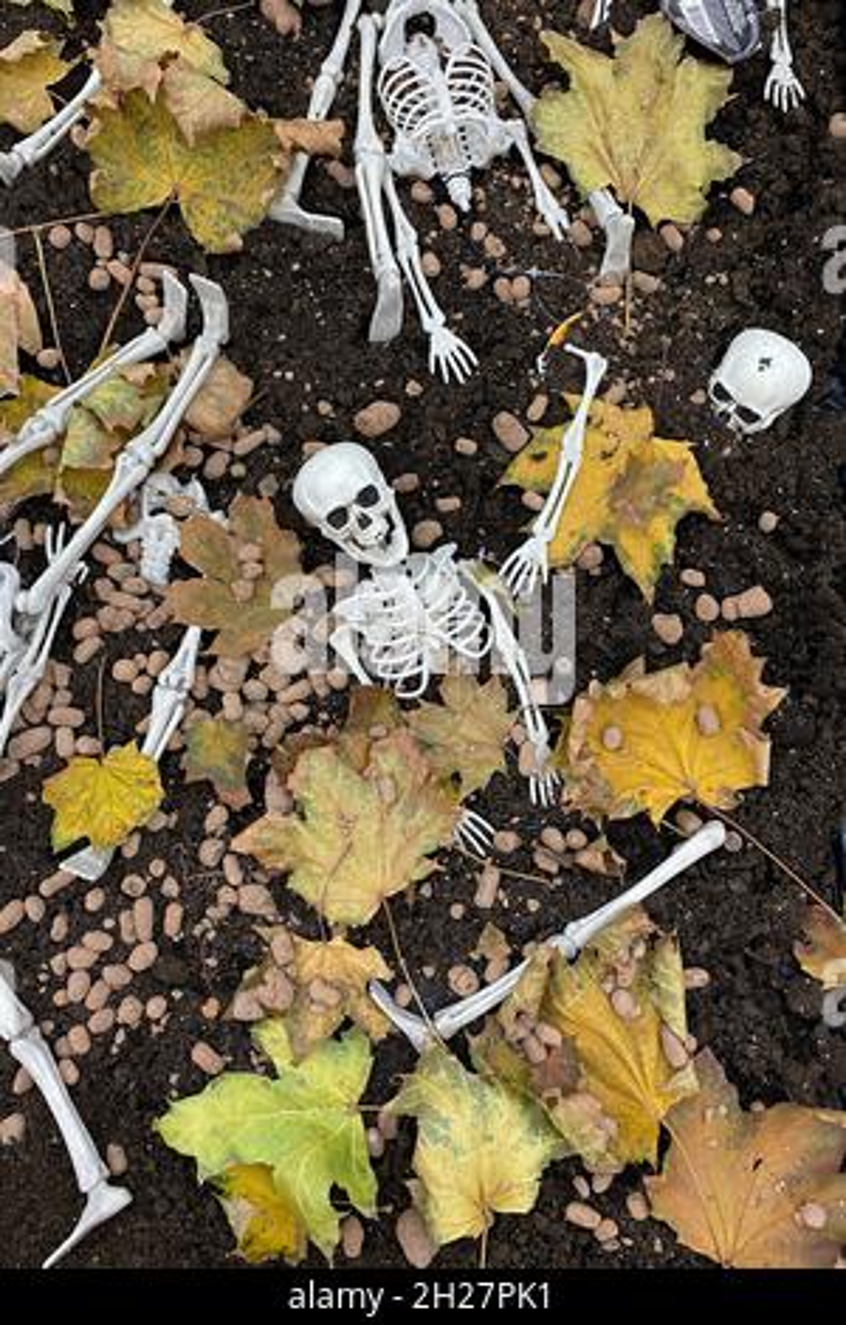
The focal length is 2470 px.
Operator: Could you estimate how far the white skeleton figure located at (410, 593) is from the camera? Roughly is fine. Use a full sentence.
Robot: As far as I can tell, the white skeleton figure located at (410, 593) is 1.3 m from the camera.
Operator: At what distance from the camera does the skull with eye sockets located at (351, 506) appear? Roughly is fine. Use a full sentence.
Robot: Relative to the camera, the skull with eye sockets located at (351, 506) sits at a depth of 1.3 m.
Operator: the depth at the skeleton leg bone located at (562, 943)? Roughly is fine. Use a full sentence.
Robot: The range from the camera to the skeleton leg bone located at (562, 943) is 1.3 m.
